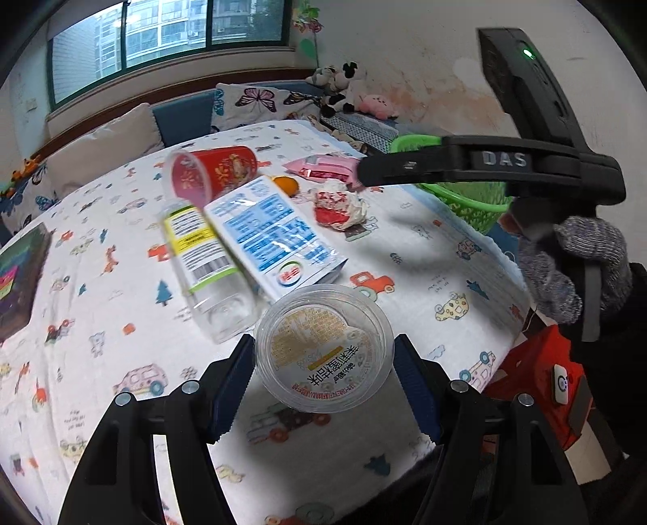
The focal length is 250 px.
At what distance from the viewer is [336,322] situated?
13.2cm

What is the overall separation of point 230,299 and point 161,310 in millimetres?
93

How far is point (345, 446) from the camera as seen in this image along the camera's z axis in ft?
0.45

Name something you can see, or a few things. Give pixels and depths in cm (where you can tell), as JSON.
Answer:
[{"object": "red cup", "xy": [212, 174], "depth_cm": 24.0}, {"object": "pink packet", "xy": [324, 168], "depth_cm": 33.2}, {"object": "clear plastic cup", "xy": [324, 349]}, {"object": "clear bottle", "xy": [206, 263]}, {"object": "crumpled wrapper", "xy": [342, 206], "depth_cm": 24.9}, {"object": "table", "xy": [465, 259], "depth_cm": 26.8}]

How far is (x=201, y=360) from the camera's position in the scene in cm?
16.8

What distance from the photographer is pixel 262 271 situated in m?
0.17

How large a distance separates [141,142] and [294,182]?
3.361 ft

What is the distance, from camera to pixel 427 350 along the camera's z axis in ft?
0.62

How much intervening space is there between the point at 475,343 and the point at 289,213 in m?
0.20

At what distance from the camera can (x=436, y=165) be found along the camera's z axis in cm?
9.8

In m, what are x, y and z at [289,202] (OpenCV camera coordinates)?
(-0.027, -0.059, 0.198)

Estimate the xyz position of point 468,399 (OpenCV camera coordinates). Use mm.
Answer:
(46, 40, 62)

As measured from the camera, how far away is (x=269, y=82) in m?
1.16

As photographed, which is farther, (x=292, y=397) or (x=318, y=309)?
(x=318, y=309)

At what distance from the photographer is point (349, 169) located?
1.034 ft

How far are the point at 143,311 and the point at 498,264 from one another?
40.9 centimetres

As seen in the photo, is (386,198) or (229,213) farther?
(386,198)

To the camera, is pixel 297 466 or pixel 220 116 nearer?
pixel 297 466
